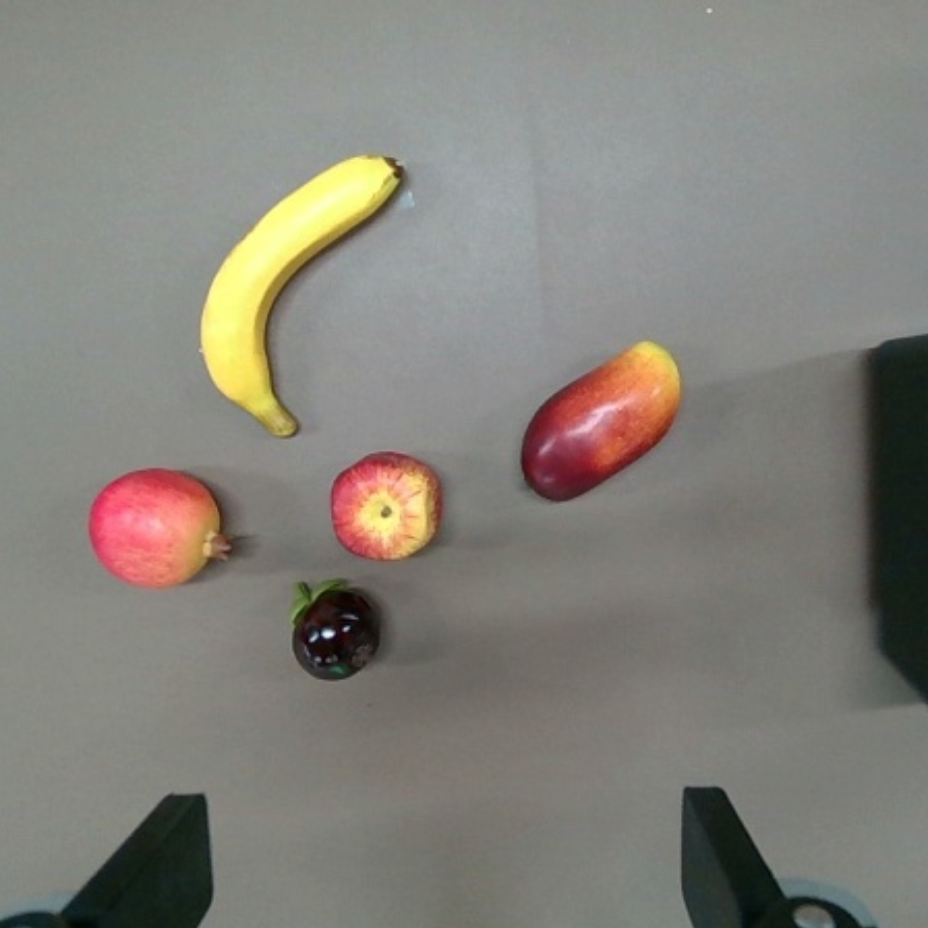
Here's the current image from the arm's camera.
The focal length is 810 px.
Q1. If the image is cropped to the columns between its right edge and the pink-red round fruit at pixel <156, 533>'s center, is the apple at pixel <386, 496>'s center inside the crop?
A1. Yes

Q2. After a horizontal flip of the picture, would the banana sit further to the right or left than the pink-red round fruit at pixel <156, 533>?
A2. Left

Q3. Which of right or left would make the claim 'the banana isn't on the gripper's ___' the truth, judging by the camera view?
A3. Right

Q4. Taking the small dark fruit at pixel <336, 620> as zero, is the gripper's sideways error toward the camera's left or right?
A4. Right

